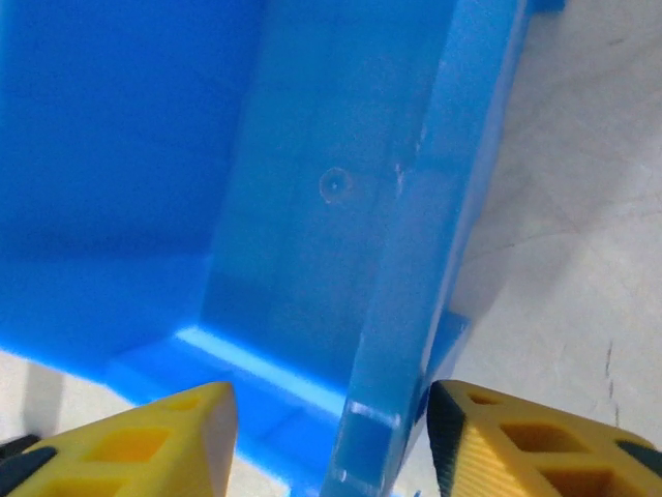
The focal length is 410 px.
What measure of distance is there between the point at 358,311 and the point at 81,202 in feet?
0.405

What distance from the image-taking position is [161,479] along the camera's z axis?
5.5cm

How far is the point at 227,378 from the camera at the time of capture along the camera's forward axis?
0.627 feet

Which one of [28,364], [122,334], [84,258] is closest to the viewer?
[84,258]

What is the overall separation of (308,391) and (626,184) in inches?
6.13

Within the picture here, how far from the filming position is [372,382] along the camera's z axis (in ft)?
0.224

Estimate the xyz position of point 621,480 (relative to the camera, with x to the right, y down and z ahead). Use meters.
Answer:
(0.040, 0.032, 0.055)

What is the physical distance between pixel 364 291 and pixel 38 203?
0.132 metres

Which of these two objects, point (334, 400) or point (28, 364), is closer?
point (334, 400)

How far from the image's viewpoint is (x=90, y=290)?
169mm

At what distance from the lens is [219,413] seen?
0.263ft

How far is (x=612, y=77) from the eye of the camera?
0.146m

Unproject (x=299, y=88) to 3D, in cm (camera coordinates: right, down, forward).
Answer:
(-1.3, -8.0, 20.1)

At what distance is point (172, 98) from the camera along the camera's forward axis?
6.99 inches

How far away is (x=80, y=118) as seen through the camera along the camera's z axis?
0.147 meters

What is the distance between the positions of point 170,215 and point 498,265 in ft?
0.489

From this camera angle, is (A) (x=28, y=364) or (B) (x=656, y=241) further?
(A) (x=28, y=364)

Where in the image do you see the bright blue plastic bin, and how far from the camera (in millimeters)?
(414, 238), 66 millimeters
